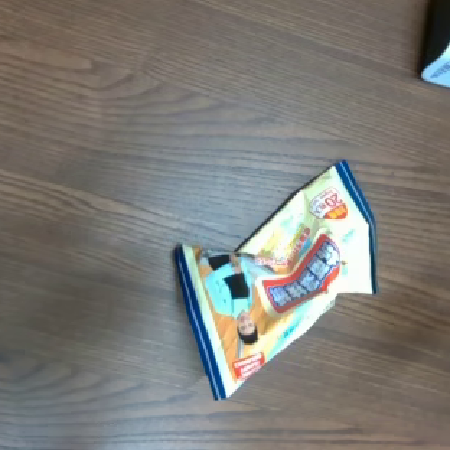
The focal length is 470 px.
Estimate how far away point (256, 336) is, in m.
0.39
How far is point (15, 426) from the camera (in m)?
0.42
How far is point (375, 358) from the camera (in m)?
0.48
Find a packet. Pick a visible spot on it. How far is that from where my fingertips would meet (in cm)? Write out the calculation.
Where the fingertips would meet: pixel (206, 383), depth ≈ 9.5 cm
Packet: pixel (261, 289), depth ≈ 41.6 cm
Ahead = object depth − fingertip depth = 41.6 − 9.5 = 32.1 cm
Right of the fingertips ≈ 4.6 cm
Down from the fingertips ≈ 2.9 cm
Distance = √(ahead² + right² + down²) = √(32.1² + 4.6² + 2.9²) = 32.6 cm
